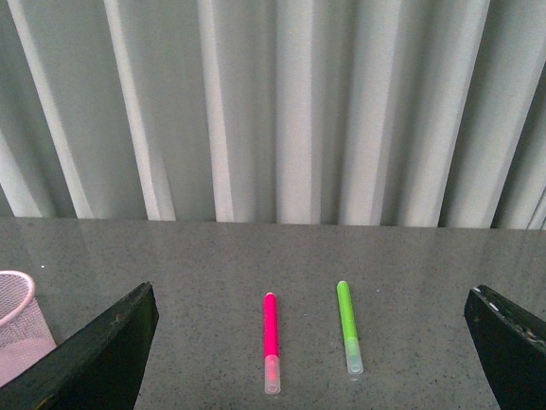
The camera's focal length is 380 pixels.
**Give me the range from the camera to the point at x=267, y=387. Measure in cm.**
36.6

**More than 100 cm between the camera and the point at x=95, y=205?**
No

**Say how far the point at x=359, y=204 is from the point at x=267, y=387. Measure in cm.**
36.6

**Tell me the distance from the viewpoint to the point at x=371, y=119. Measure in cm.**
56.8

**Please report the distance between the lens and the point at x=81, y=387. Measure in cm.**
6.9

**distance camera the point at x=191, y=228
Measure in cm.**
64.4

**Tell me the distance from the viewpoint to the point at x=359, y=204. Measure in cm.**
64.5

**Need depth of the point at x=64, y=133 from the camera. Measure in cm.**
59.1

